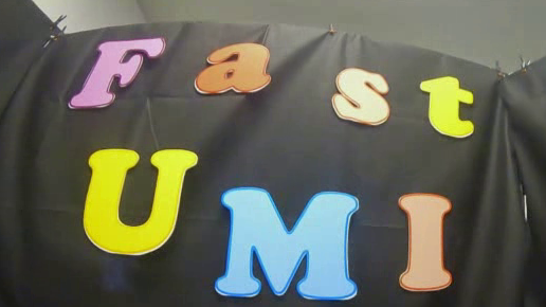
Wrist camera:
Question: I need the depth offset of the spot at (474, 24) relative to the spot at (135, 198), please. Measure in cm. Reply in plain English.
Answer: 76.6cm farther.

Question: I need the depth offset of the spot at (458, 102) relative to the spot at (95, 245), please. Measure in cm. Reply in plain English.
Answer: 23.2cm farther.

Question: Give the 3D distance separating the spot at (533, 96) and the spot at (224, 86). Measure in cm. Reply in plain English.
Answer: ~103.8cm

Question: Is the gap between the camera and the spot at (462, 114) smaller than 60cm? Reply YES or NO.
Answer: NO

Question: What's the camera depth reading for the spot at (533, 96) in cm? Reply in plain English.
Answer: Close to 93.6cm.

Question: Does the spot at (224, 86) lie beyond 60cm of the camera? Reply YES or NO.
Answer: YES

